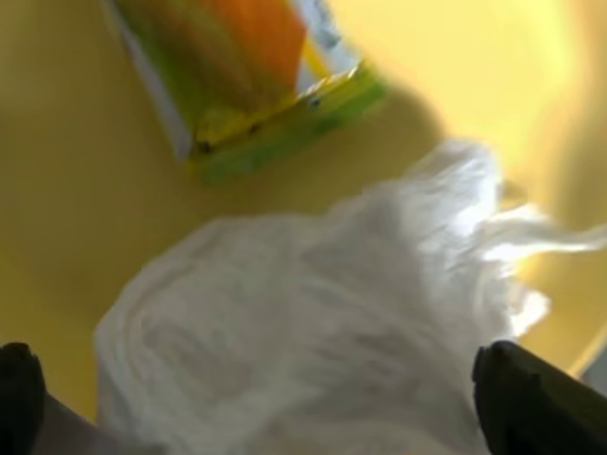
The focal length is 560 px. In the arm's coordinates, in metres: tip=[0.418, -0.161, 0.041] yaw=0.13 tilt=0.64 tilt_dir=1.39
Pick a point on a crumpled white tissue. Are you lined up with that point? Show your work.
Crumpled white tissue: at (304, 338)
Spot straight below the gripper: (250, 373)
Error right in the picture: about 0.008 m
Error up in the picture: about 0.006 m
Picture right, in the arm's axes = (cos(yaw), sin(yaw)) = (cos(0.13), sin(0.13)) = (0.992, 0.130)
Picture up, in the arm's axes = (-sin(yaw), cos(yaw)) = (-0.130, 0.992)
Move = error right * picture right + error up * picture up = 0.008 * (0.992, 0.130) + 0.006 * (-0.130, 0.992) = (0.007, 0.007) m
Goal = tip + move = (0.418, -0.161) + (0.007, 0.007) = (0.425, -0.154) m
Length of the move = sqrt(0.007^2 + 0.007^2) = 0.010 m
Lined up (within 0.02 m)? 0.010 < 0.02, so yes
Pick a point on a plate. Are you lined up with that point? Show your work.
Plate: at (30, 192)
Spot straight below the gripper: (250, 373)
Error right in the picture: about -0.044 m
Error up in the picture: about 0.034 m
Picture right, in the arm's axes = (cos(yaw), sin(yaw)) = (cos(0.13), sin(0.13)) = (0.992, 0.130)
Picture up, in the arm's axes = (-sin(yaw), cos(yaw)) = (-0.130, 0.992)
Move = error right * picture right + error up * picture up = -0.044 * (0.992, 0.130) + 0.034 * (-0.130, 0.992) = (-0.048, 0.028) m
Goal = tip + move = (0.418, -0.161) + (-0.048, 0.028) = (0.370, -0.133) m
Length of the move = sqrt((-0.048)^2 + 0.028^2) = 0.056 m
Lined up (within 0.02 m)? 0.056 >= 0.02, so no
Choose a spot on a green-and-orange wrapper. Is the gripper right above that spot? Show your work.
Green-and-orange wrapper: at (219, 9)
Spot straight below the gripper: (250, 373)
Error right in the picture: about -0.003 m
Error up in the picture: about 0.075 m
Picture right, in the arm's axes = (cos(yaw), sin(yaw)) = (cos(0.13), sin(0.13)) = (0.992, 0.130)
Picture up, in the arm's axes = (-sin(yaw), cos(yaw)) = (-0.130, 0.992)
Move = error right * picture right + error up * picture up = -0.003 * (0.992, 0.130) + 0.075 * (-0.130, 0.992) = (-0.013, 0.074) m
Goal = tip + move = (0.418, -0.161) + (-0.013, 0.074) = (0.405, -0.087) m
Length of the move = sqrt((-0.013)^2 + 0.074^2) = 0.075 m
Lined up (within 0.02 m)? 0.075 >= 0.02, so no
